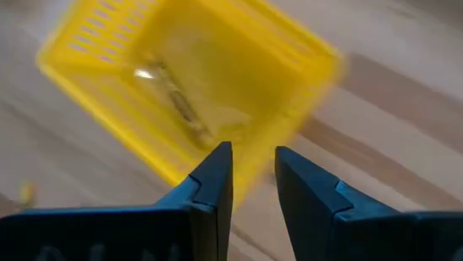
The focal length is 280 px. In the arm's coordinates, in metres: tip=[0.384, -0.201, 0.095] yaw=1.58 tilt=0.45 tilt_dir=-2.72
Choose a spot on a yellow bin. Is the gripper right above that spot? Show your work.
Yellow bin: pixel (187, 74)
Where the gripper would land: (268, 146)
Gap right in the picture ≈ -0.065 m
Gap up in the picture ≈ 0.050 m
Picture right, in the arm's axes = (cos(yaw), sin(yaw)) = (cos(1.58), sin(1.58)) = (-0.009, 1.000)
Picture up, in the arm's axes = (-sin(yaw), cos(yaw)) = (-1.000, -0.009)
Move = gap right × picture right + gap up × picture up = -0.065 × (-0.009, 1.000) + 0.050 × (-1.000, -0.009) = (-0.049, -0.065) m
Target = tip + move = (0.384, -0.201) + (-0.049, -0.065) = (0.335, -0.266) m
Distance to move = √((-0.049)² + (-0.065)²) = 0.081 m
Lined up (within 0.02 m)? 0.081 ≥ 0.02, so no
